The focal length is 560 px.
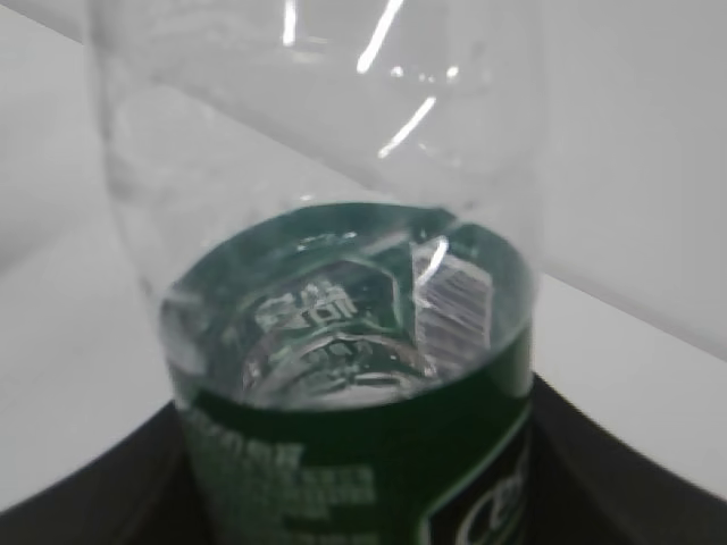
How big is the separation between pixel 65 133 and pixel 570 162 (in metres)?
0.370

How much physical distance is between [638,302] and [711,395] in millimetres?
80

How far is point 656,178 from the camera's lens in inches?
13.94

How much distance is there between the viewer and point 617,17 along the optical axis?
30.8cm

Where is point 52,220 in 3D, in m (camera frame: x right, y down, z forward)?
(-0.207, -0.021, 0.371)

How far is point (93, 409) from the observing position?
0.300 meters

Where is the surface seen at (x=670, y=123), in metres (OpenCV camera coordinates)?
(0.179, -0.076, 0.330)

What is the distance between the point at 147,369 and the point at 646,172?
326mm

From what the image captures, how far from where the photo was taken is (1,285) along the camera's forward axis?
1.091ft

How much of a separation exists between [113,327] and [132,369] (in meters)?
0.031

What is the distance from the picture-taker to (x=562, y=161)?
0.373 m

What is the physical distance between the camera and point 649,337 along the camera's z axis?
426mm

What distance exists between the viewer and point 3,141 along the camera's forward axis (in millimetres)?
406

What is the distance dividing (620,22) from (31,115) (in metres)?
0.415

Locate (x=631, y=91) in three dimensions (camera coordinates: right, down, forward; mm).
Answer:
(154, -94, 328)

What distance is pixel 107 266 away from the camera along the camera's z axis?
0.360 m

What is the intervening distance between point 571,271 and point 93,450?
0.342 meters

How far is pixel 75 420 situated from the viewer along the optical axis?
0.294 metres
